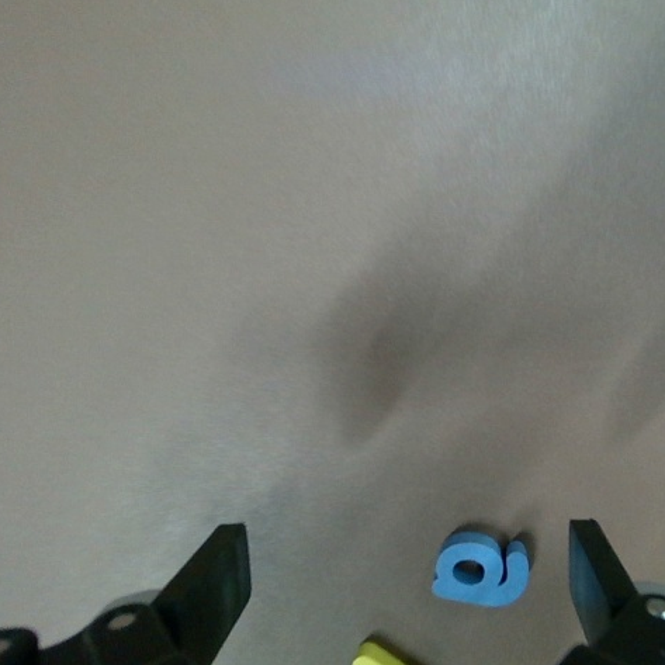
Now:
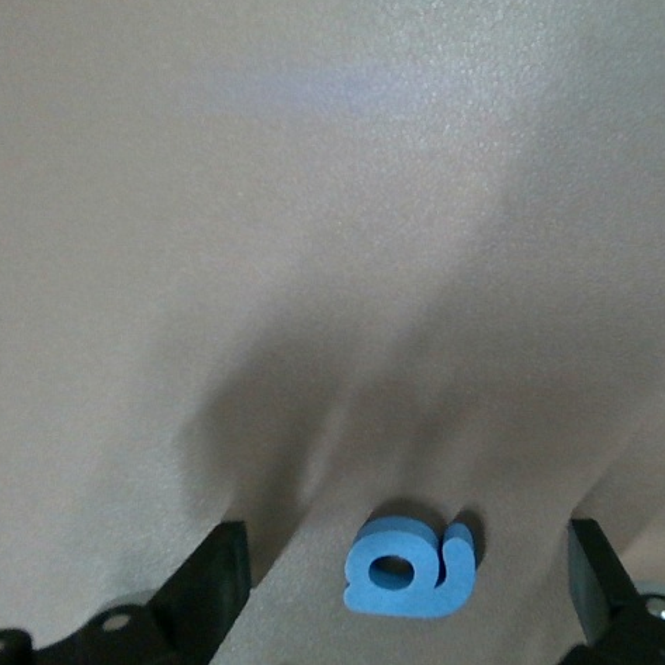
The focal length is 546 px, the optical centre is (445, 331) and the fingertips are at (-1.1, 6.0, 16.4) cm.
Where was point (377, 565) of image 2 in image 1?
[459, 566]
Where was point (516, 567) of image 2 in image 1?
[555, 574]
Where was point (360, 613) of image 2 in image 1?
[443, 599]
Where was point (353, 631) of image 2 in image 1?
[433, 611]
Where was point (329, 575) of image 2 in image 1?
[421, 569]
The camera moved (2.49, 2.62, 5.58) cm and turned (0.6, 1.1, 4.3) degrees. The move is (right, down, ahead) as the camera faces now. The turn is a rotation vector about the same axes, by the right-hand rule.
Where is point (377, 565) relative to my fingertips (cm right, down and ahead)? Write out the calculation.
In image 1: (459, 566)
Lens distortion: small
Corrected for the turn = (459, 566) rotated by (-0.6, -1.1, -4.3) degrees = (466, 571)
Shift in x = 466 - 377 = 89 px
Pixels from centre = 466 - 445 = 21 px
Depth = (focal length * move right - pixels from centre * move ahead) / shift = (546 * 2.49 - 21 * 5.58) / 89 = (1359.54 - 117.18) / 89 = 1242.36 / 89 = 14.0 cm
Right of the camera = (x - centre x) * depth / focal length = (377 - 445) * 14.0 / 546 = -1.7 cm
Down from the camera = (y - centre y) * depth / focal length = (565 - 331) * 14.0 / 546 = 6.0 cm
Offset = (right, down, depth) - fingertips = (-1.7, 6.0, 14.0) - (-1.1, 6.0, 16.4) = (-0.6, 0.0, -2.4) cm
If I closed now, would that point be between the fingertips? yes
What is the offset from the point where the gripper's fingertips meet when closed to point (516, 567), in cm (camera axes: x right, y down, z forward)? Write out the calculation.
In image 1: (555, 574)
Lens distortion: small
Corrected for the turn = (555, 574) rotated by (-0.6, -1.1, -4.3) degrees = (563, 571)
Shift in x = 563 - 516 = 47 px
Pixels from centre = 563 - 445 = 118 px
Depth = (focal length * move right - pixels from centre * move ahead) / shift = (546 * 2.49 - 118 * 5.58) / 47 = (1359.54 - 658.44) / 47 = 701.1 / 47 = 14.9 cm
Right of the camera = (x - centre x) * depth / focal length = (516 - 445) * 14.9 / 546 = 1.9 cm
Down from the camera = (y - centre y) * depth / focal length = (567 - 331) * 14.9 / 546 = 6.4 cm
Offset = (right, down, depth) - fingertips = (1.9, 6.4, 14.9) - (-1.1, 6.0, 16.4) = (3.0, 0.4, -1.5) cm
If I closed now, would that point be between the fingertips? maybe
